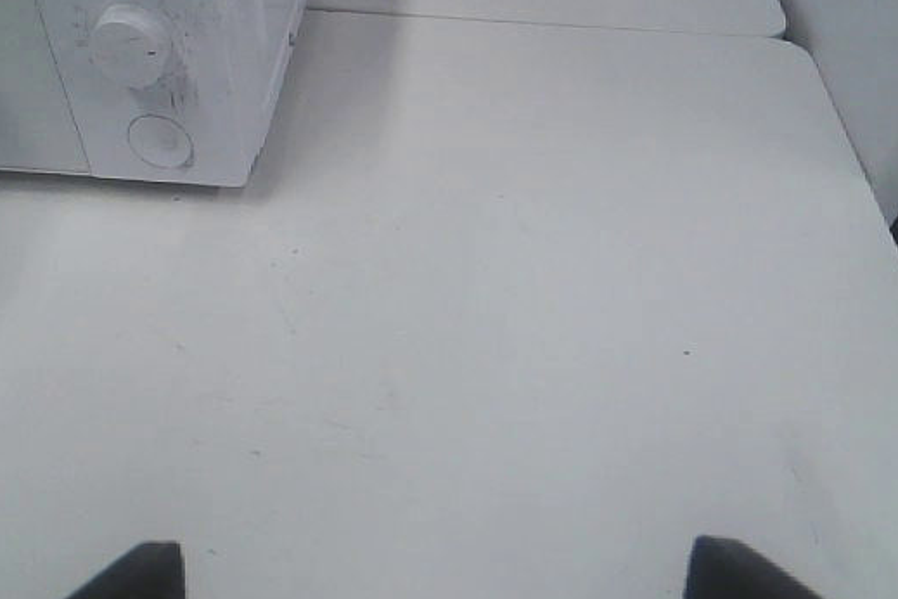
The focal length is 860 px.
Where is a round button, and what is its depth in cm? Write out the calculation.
Position in the image: (160, 141)
Opposite edges: (128, 141), (191, 141)
Apparent size = 191 − 128 = 63 px
Real size ≈ 3.6 cm
Depth = focal length × real size ÷ apparent size = 860 × 3.6 ÷ 63 = 49.1 cm
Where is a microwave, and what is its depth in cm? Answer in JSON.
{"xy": [154, 89], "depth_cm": 46.8}
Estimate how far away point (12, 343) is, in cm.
45.9
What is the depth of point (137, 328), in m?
0.470
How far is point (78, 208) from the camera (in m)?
0.531
